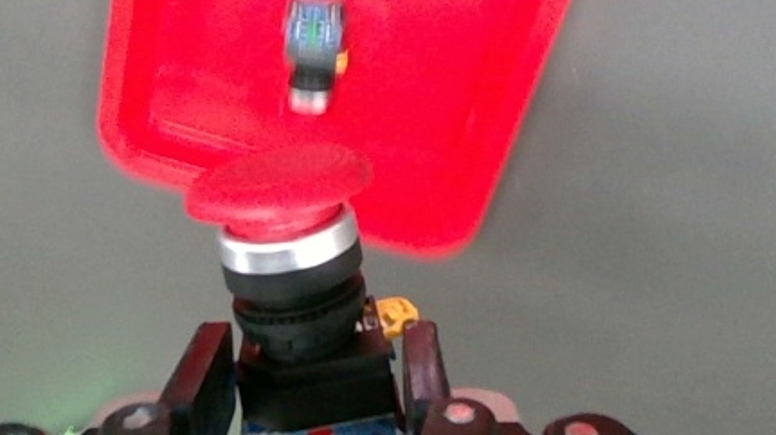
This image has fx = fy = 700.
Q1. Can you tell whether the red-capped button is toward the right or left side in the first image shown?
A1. Left

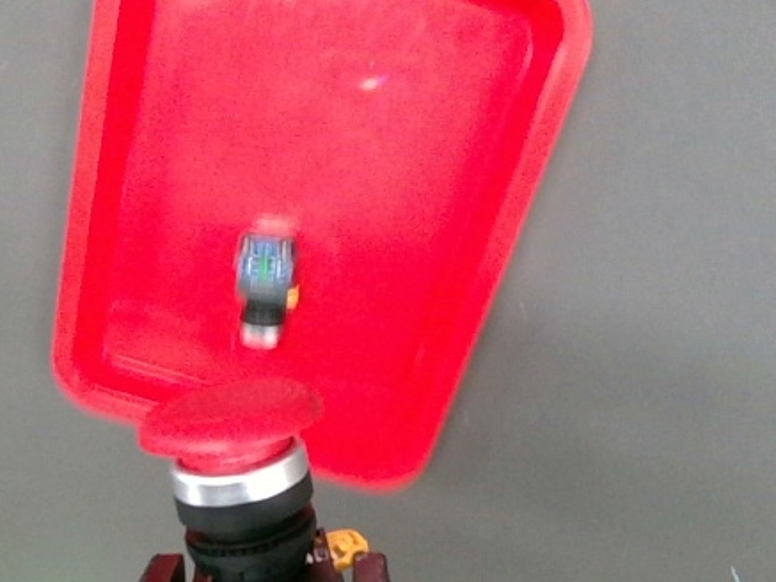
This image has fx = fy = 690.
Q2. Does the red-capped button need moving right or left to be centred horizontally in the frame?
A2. Right

